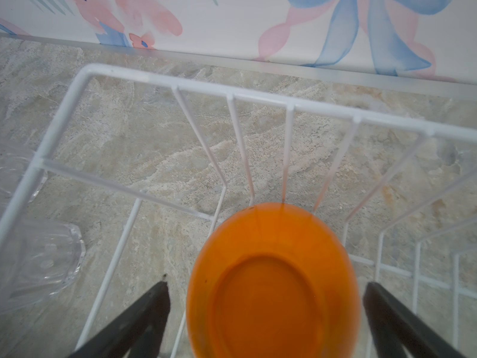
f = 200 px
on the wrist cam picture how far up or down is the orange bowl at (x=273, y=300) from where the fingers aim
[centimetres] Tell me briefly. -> Go 0.4cm down.
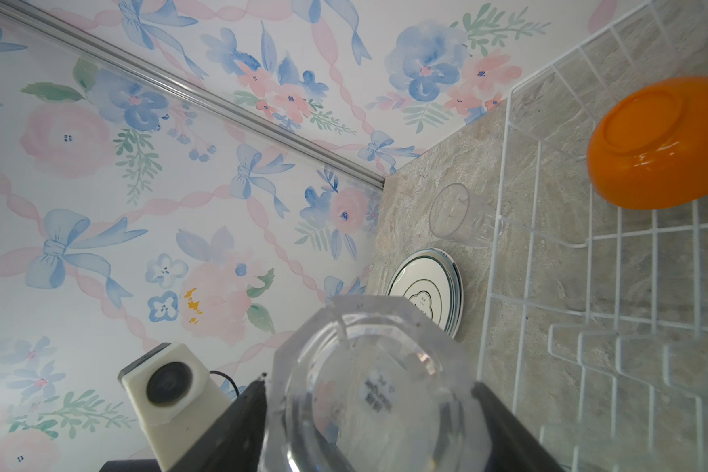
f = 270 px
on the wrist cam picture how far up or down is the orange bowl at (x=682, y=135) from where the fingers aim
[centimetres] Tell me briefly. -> Go 6.1cm up.
